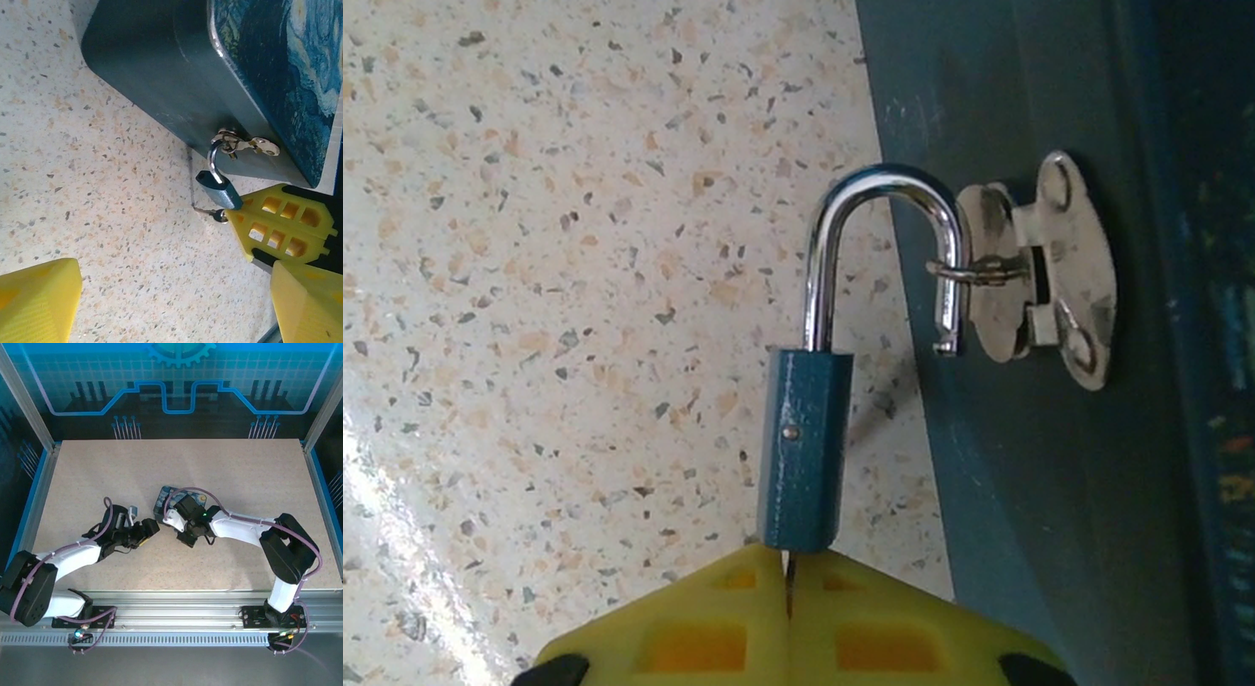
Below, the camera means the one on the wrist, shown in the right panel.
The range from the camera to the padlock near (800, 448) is 8 cm.
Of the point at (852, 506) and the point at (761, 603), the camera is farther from the point at (852, 506).
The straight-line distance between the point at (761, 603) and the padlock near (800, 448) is 2 cm.
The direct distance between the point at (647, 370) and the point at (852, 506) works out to 5 cm.
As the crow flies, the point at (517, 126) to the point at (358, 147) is 3 cm.
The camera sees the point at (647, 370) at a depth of 12 cm.
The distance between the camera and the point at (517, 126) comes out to 12 cm.
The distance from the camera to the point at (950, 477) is 12 cm.
